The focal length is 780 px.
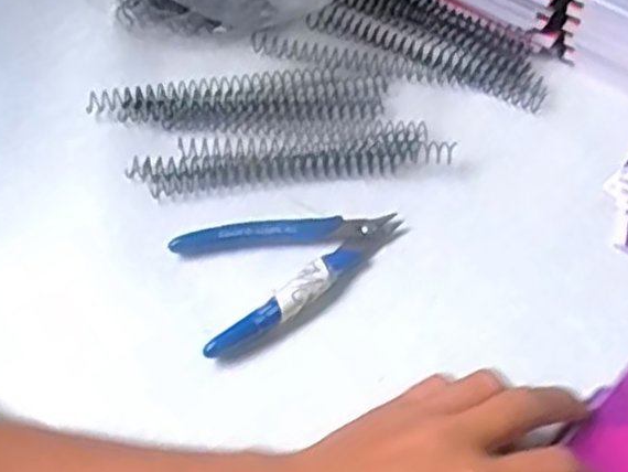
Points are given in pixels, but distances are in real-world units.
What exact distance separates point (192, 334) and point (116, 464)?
0.097 m

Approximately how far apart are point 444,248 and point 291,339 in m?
0.100

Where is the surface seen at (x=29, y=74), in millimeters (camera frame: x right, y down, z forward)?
(-174, -99, 481)

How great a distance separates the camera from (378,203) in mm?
440

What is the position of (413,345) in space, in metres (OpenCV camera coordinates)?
(0.050, 0.055, 0.393)

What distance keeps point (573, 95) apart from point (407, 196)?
137 millimetres

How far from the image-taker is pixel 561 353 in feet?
1.290

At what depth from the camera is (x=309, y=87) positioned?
47.8 centimetres

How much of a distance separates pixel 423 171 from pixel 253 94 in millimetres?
111

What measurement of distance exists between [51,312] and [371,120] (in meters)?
0.210

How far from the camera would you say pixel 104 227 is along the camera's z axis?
1.393 feet

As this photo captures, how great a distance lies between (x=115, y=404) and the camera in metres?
0.368

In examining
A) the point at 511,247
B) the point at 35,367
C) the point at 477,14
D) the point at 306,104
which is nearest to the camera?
the point at 35,367

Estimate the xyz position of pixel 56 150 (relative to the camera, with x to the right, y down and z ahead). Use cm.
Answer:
(-14.7, -4.9, 45.1)

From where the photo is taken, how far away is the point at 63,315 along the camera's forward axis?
1.298 ft

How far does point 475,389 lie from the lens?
33.6cm

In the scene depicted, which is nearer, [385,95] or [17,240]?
[17,240]

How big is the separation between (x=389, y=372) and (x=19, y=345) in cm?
18.3

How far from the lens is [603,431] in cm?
35.4

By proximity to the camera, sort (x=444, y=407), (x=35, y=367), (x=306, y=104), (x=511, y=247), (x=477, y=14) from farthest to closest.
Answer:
1. (x=477, y=14)
2. (x=306, y=104)
3. (x=511, y=247)
4. (x=35, y=367)
5. (x=444, y=407)

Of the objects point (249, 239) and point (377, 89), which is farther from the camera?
point (377, 89)

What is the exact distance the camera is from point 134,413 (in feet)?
1.194

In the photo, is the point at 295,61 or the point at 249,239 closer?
the point at 249,239
